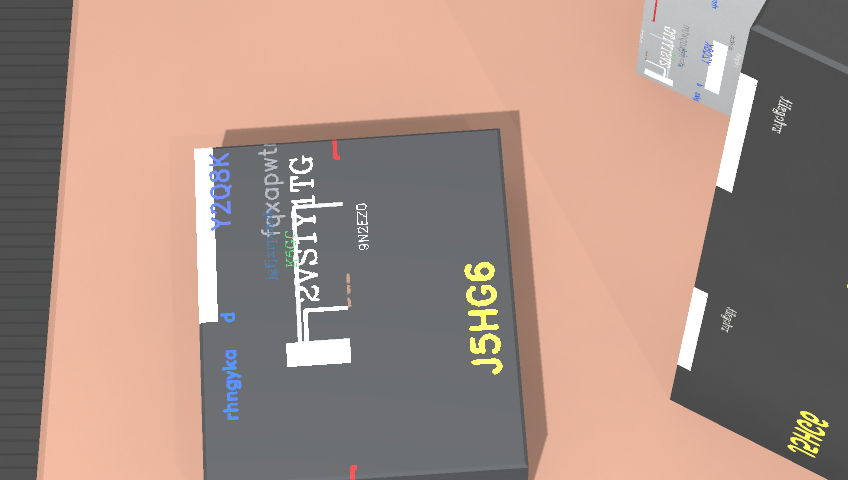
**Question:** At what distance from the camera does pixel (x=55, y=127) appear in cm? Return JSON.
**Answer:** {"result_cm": 151.0}

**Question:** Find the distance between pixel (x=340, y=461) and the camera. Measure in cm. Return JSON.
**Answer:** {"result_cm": 53.0}

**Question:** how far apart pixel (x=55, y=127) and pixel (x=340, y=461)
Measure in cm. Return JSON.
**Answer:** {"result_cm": 101.0}

